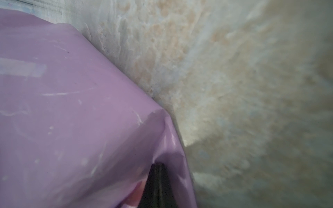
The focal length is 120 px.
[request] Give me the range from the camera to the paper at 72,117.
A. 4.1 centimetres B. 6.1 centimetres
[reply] B. 6.1 centimetres
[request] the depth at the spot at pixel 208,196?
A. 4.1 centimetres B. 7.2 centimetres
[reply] B. 7.2 centimetres
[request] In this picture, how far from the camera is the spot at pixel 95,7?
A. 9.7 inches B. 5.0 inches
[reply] B. 5.0 inches
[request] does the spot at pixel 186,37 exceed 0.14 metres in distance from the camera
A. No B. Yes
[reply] A. No
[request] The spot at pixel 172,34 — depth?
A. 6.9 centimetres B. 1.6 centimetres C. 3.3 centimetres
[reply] A. 6.9 centimetres
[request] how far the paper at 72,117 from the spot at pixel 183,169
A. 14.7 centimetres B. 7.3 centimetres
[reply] B. 7.3 centimetres
